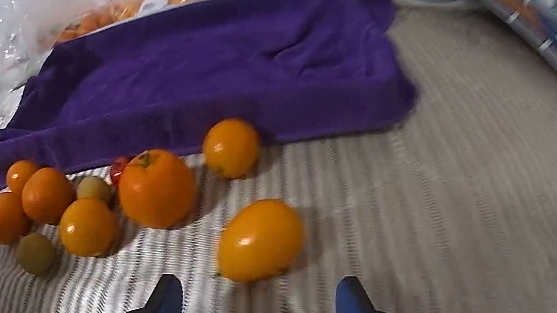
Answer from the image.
For a two-finger grasp, how wide is the oval yellow-orange fruit at <261, 241>? I need it in cm.
=> 3.5 cm.
